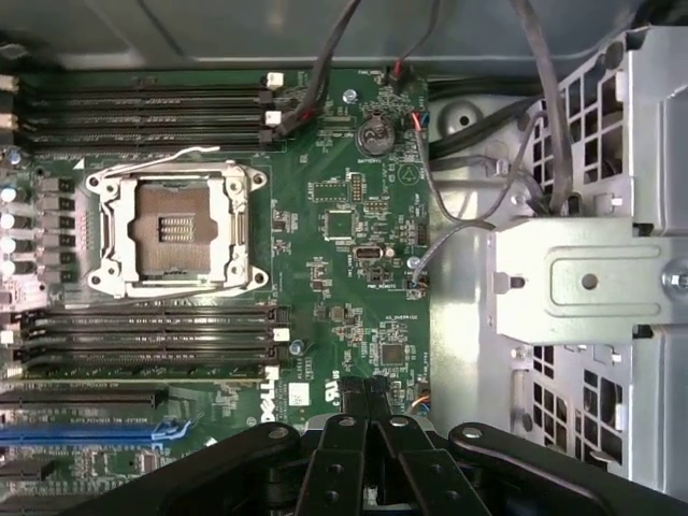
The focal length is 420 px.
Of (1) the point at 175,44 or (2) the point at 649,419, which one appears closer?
(2) the point at 649,419

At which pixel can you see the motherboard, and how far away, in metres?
(344, 225), 0.241 metres

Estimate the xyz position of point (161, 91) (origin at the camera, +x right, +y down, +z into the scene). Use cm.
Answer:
(-10.2, -9.7, 23.6)

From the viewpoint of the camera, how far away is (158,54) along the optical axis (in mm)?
226

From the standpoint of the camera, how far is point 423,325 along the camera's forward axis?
0.793ft

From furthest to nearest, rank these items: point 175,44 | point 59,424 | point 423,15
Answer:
point 59,424 → point 175,44 → point 423,15

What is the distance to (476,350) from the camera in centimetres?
25.6

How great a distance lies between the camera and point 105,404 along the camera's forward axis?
23.7 cm

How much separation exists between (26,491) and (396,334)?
23.4 cm

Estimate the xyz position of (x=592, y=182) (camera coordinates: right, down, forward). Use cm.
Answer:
(11.2, -3.6, 18.8)

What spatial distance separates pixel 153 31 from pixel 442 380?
24.4 centimetres

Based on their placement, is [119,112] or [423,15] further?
[119,112]

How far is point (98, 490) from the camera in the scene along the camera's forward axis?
0.24 m

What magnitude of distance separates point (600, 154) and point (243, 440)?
0.606 feet

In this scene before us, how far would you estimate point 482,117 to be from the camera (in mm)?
257

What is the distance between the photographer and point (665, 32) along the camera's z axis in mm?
163

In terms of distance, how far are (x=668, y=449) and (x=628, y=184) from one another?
107mm

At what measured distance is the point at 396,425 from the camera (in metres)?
0.11
